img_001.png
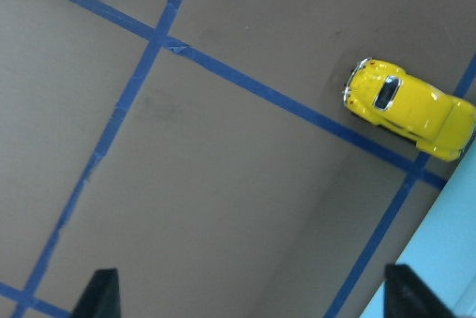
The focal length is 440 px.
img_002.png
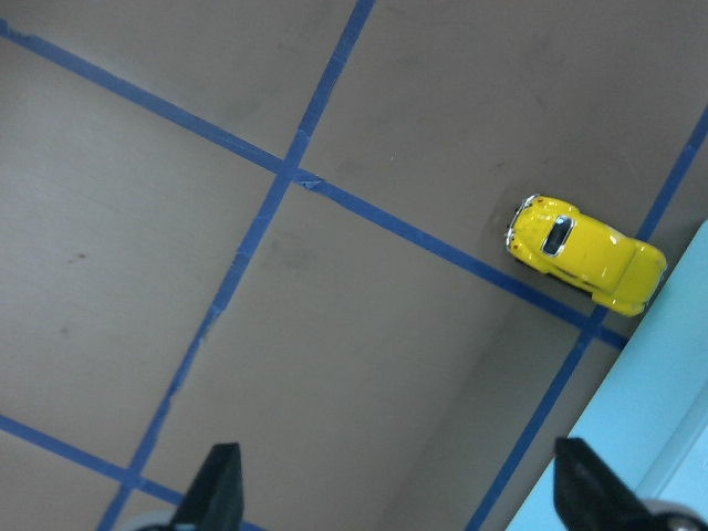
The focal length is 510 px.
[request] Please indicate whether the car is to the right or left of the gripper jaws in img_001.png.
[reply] right
